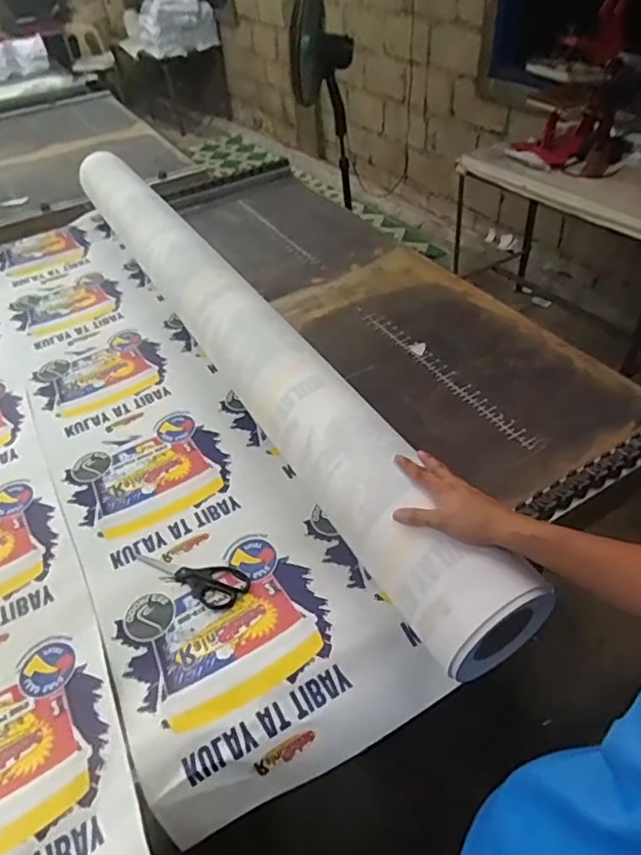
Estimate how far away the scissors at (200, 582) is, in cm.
86.6
